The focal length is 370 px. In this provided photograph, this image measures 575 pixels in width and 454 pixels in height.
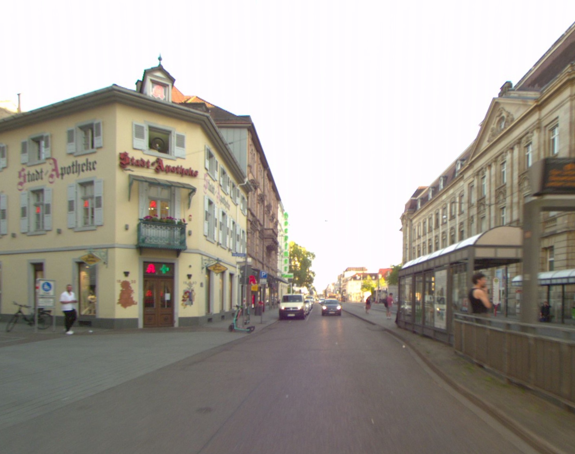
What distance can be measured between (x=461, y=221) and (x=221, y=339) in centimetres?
4182

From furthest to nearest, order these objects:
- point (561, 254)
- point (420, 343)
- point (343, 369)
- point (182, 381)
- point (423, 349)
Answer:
1. point (561, 254)
2. point (420, 343)
3. point (423, 349)
4. point (343, 369)
5. point (182, 381)

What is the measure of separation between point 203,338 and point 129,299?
4347 millimetres

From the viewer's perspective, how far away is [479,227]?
40065 mm

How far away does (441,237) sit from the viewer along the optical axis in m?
54.9

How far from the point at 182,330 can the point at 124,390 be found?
35.2ft

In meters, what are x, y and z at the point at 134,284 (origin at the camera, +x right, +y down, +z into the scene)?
(-6.80, 2.68, 16.97)

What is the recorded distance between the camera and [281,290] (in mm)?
56953

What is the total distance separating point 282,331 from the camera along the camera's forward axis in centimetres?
1795

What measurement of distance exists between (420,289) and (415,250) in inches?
2350

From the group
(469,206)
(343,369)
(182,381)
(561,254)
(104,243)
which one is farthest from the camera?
(469,206)

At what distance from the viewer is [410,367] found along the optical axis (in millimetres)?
7929

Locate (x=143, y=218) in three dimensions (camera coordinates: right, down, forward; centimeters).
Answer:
(-639, -22, 1753)

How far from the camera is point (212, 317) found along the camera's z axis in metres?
20.2

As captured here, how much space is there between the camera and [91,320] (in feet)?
55.7

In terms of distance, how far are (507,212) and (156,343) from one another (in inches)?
1355

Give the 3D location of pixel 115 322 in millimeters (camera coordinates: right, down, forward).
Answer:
(-7453, 4234, 16277)

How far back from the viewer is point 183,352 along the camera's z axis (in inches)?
429

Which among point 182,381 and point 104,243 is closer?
point 182,381

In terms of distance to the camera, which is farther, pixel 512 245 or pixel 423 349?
pixel 423 349

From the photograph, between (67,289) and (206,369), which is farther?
(67,289)

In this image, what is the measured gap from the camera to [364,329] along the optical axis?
1786 centimetres

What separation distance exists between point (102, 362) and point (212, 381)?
389 cm
